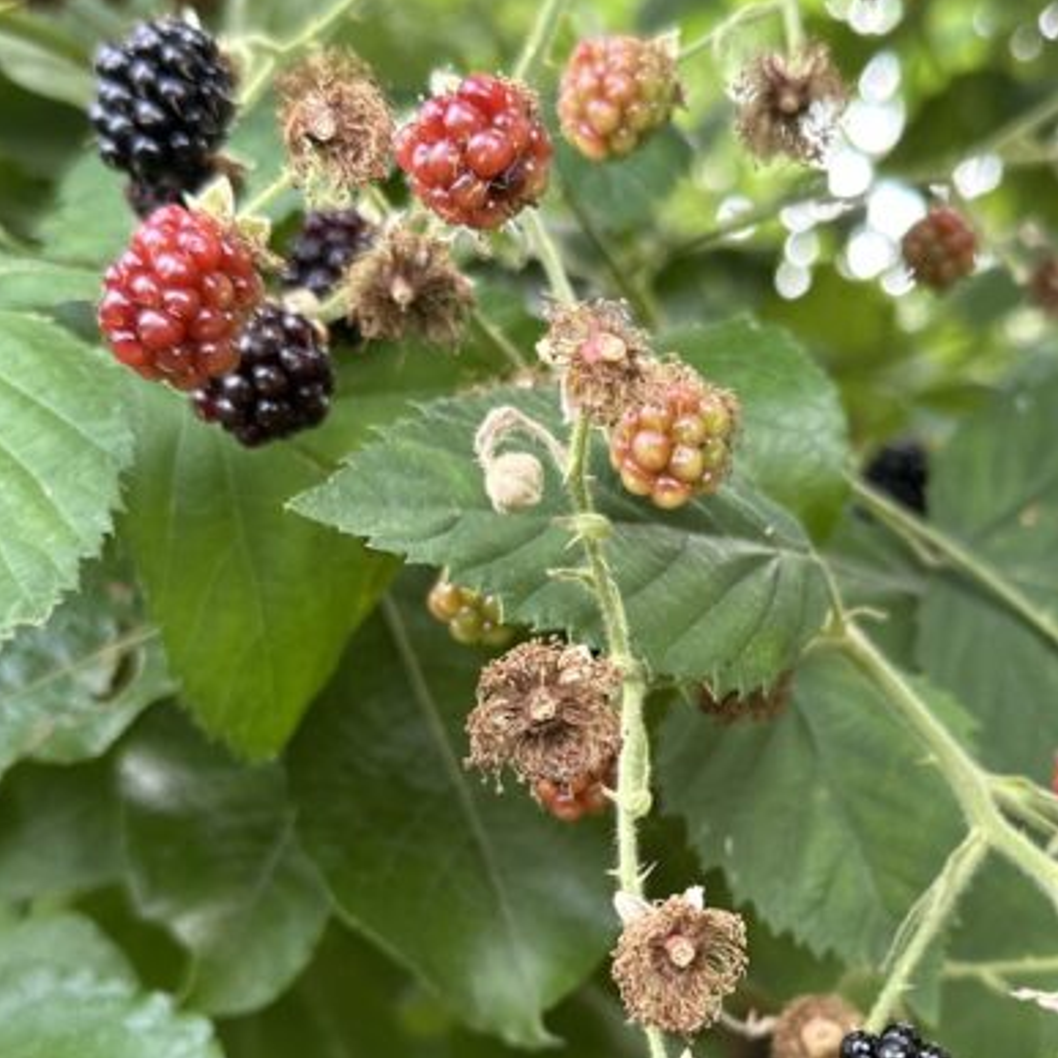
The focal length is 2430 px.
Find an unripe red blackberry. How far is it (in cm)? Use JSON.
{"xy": [179, 299], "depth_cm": 26.0}
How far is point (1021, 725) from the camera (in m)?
0.336
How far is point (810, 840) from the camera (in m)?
0.288
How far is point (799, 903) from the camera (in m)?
0.284
